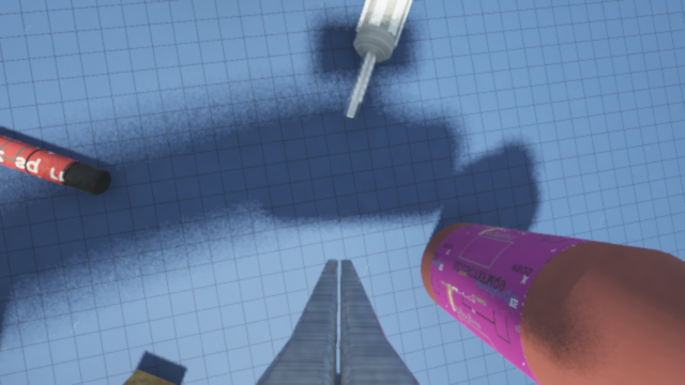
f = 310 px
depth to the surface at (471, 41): 8 inches
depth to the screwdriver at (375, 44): 7 inches
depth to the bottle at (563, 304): 3 inches
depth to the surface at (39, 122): 7 inches
